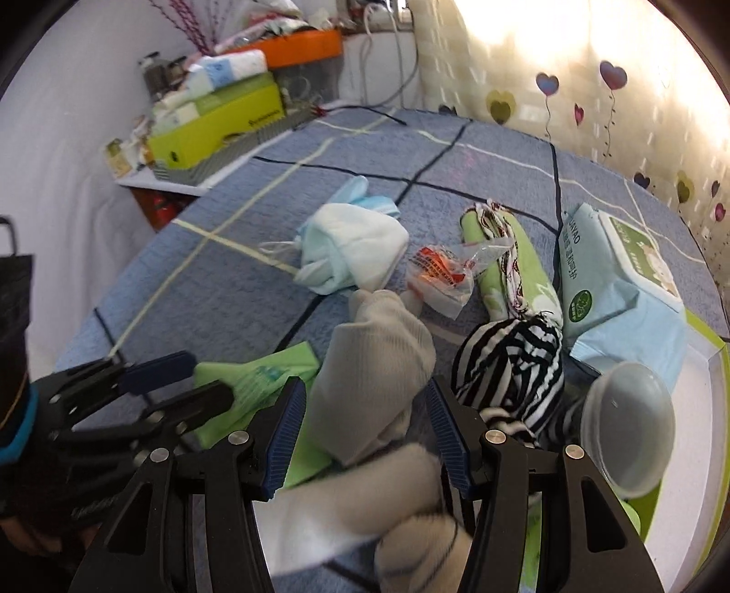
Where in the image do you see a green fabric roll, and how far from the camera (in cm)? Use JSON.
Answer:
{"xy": [507, 269], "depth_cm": 15.8}

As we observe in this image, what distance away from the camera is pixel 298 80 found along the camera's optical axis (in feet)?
1.580

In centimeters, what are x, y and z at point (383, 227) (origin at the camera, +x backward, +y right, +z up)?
(-18.7, 1.4, 5.7)

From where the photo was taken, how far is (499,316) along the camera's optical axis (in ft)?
0.510

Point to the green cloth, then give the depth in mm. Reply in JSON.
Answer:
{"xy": [256, 379], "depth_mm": 149}

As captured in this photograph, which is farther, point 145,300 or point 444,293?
point 145,300

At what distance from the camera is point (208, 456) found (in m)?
0.064

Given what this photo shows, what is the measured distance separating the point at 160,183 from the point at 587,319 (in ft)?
2.318

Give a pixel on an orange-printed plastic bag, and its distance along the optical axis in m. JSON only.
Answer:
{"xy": [438, 274], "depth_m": 0.161}

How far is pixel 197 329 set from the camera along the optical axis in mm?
197

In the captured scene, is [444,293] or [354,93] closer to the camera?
[444,293]

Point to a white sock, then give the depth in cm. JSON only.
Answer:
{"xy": [365, 516], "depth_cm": 10.2}

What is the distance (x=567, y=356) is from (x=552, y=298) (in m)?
0.044

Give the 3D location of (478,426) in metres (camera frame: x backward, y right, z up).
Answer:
(-0.081, 0.038, -0.038)

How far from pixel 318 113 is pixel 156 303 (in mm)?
514

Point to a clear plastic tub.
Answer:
[630,434]

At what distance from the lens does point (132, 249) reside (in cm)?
79.4

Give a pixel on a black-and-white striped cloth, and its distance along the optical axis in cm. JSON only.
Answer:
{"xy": [511, 361], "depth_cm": 13.4}

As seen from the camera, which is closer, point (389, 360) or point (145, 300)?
point (389, 360)

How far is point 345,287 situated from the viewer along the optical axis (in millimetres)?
188

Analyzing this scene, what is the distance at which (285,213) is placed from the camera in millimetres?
271

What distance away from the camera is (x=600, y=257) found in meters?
0.138

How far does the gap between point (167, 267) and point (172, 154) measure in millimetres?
301
